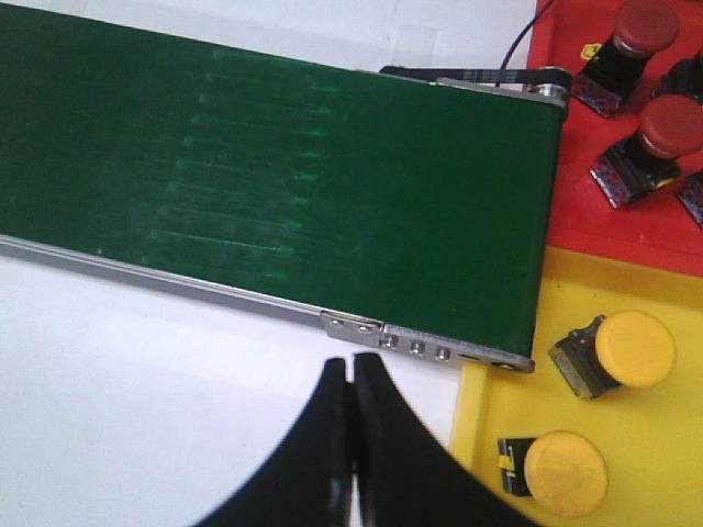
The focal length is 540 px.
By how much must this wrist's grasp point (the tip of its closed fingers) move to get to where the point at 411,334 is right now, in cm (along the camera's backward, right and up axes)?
(-16.6, 3.0, -1.2)

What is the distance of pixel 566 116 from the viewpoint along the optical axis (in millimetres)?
323

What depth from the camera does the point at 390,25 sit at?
0.426 meters

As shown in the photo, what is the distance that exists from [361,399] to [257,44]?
39.0 centimetres

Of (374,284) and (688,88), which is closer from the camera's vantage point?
(374,284)

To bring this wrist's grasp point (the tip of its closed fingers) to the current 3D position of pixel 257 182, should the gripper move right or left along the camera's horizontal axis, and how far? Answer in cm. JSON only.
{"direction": "left", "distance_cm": 5.5}

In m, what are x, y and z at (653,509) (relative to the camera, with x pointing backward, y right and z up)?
(-0.313, 0.175, -0.149)

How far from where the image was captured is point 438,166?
0.310 m

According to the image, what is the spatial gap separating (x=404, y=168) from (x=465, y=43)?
0.166 metres

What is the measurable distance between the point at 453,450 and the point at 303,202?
16.2 centimetres

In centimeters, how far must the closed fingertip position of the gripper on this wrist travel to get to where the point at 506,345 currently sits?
18.1

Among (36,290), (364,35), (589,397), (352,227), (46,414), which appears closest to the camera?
(352,227)

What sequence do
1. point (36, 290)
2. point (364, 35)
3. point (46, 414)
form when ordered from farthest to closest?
point (364, 35), point (36, 290), point (46, 414)

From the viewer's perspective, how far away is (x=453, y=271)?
291 mm

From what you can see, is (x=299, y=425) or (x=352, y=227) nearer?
(x=299, y=425)

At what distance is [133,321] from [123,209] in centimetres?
8.9

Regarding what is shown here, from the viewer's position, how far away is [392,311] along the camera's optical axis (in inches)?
11.25

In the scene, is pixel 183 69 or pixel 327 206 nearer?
pixel 327 206

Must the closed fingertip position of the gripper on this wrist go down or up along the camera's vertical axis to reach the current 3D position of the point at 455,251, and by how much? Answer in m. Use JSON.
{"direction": "up", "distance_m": 0.031}

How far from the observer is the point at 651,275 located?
13.06 inches

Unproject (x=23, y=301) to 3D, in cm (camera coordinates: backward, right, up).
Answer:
(-36.7, -21.8, -3.4)

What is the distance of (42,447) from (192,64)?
0.255 m

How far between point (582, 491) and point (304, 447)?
22.2 centimetres

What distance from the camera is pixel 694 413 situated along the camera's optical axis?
329 millimetres

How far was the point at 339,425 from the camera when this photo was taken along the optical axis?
0.278 ft

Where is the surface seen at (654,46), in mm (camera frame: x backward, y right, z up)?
(-323, 182, 121)

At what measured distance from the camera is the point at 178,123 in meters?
0.325
